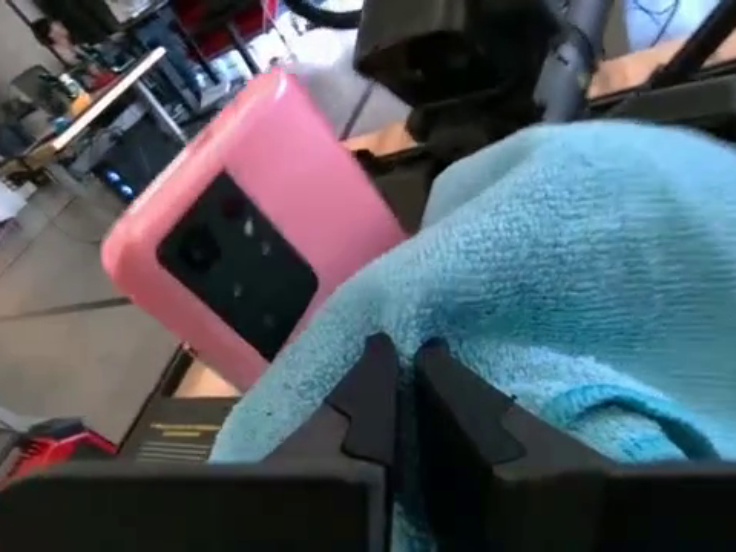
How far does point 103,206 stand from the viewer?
140.29 inches

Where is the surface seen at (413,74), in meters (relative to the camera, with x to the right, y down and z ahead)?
(0.017, -0.077, 0.191)

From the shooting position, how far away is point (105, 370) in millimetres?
2376

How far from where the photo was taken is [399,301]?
0.337 feet

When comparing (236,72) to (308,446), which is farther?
(236,72)

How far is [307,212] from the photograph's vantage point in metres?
0.138

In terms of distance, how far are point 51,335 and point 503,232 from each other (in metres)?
3.496

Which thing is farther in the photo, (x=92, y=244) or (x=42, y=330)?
(x=92, y=244)

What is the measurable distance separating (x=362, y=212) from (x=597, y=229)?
0.068 m

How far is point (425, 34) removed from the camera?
0.549ft

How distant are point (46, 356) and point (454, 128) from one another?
323.4cm

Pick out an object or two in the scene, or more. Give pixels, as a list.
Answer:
- pink phone [243, 230]

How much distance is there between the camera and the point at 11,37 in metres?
3.719

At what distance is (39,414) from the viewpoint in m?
2.374

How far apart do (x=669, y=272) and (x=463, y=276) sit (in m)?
0.045

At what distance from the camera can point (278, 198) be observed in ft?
0.434

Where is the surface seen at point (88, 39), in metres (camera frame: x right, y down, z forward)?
(-2.077, -1.760, 3.638)

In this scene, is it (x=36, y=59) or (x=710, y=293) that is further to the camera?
(x=36, y=59)
